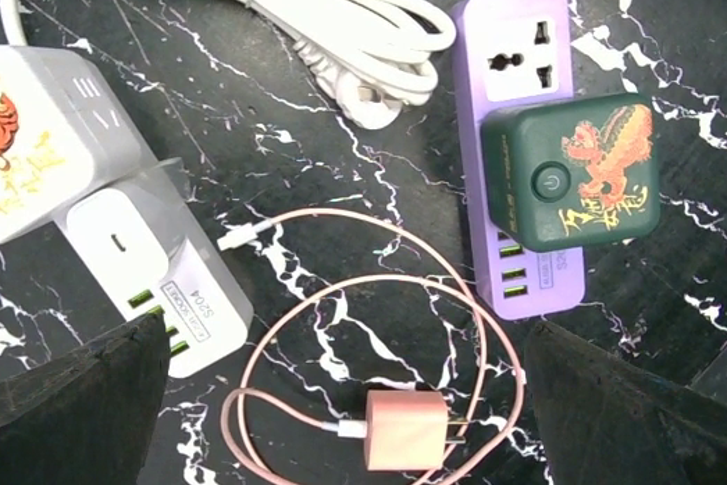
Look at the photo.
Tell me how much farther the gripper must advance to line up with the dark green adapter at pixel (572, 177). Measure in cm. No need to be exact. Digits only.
9
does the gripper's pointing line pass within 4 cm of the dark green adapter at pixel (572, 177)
Nope
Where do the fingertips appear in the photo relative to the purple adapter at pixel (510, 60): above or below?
Below
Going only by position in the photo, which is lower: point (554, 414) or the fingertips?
Point (554, 414)
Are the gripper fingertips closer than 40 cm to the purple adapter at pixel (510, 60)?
Yep
